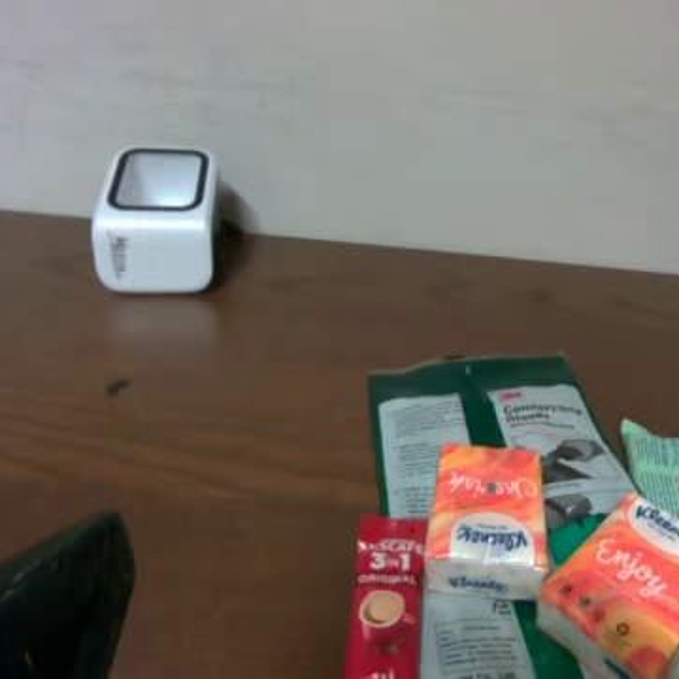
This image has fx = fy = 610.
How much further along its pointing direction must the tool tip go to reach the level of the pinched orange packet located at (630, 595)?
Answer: 4.1 inches.
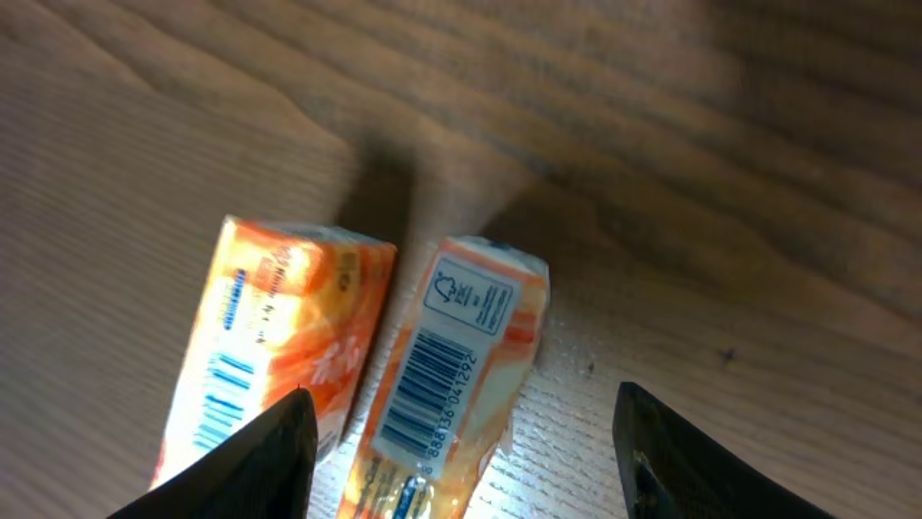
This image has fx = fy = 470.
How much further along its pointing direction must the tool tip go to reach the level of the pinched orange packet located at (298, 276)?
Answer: 0.8 inches.
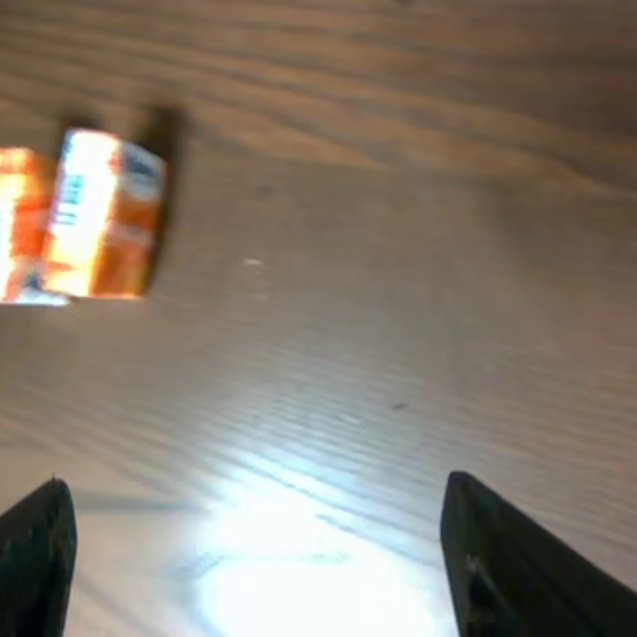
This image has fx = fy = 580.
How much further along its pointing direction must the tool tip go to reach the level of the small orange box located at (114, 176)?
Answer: 7.2 inches.
